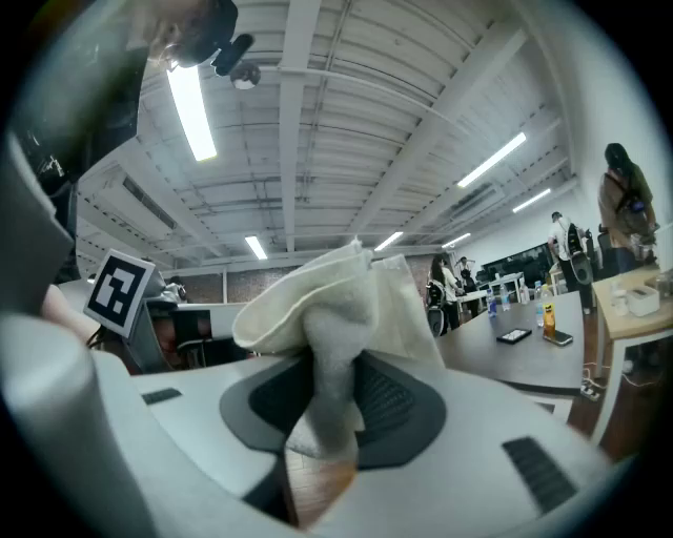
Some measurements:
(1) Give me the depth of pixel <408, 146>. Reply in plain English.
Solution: Its depth is about 1.68 m.
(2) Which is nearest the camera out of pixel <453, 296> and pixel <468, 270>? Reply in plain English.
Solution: It looks like pixel <453, 296> is nearer.
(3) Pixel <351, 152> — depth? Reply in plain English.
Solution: 1.84 m or so.
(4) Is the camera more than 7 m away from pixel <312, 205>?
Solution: No.
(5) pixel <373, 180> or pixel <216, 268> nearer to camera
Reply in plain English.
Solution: Pixel <373, 180> is in front.
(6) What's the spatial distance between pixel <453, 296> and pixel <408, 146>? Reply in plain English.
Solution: 2.18 m
